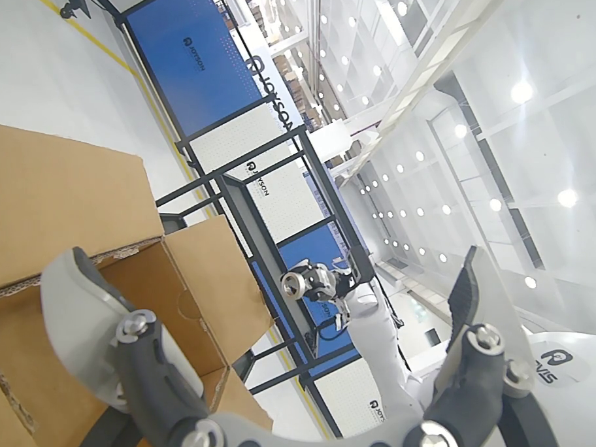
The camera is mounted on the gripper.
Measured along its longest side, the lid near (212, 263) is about 22.5 centimeters.
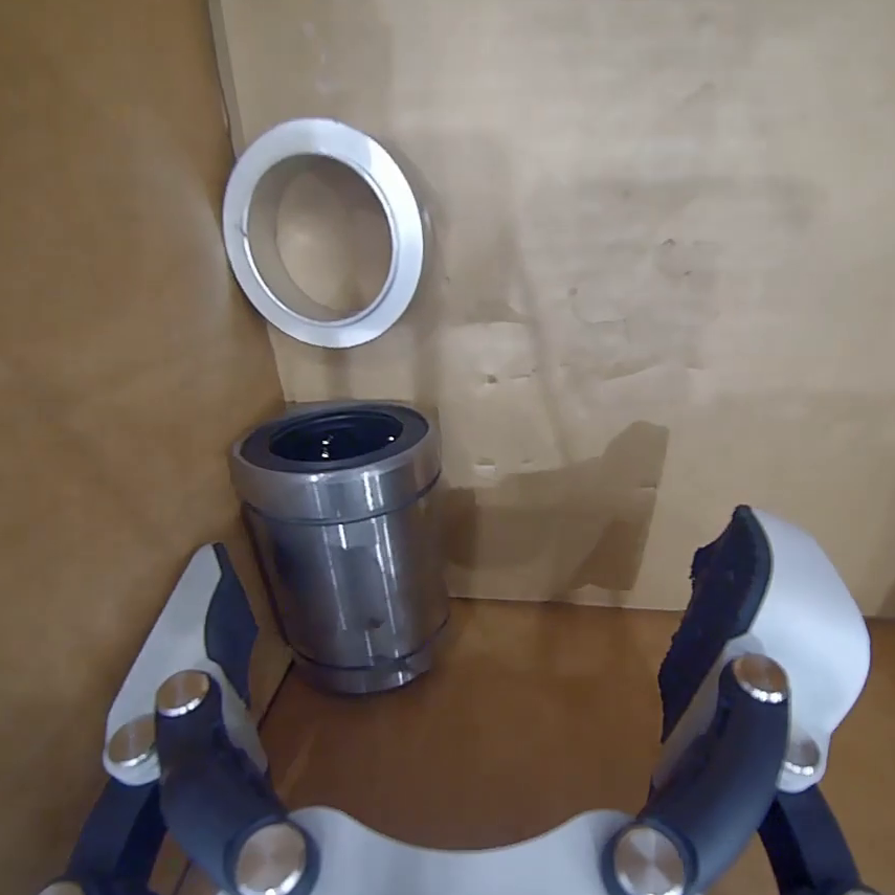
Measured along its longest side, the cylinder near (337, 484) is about 8.1 centimeters.
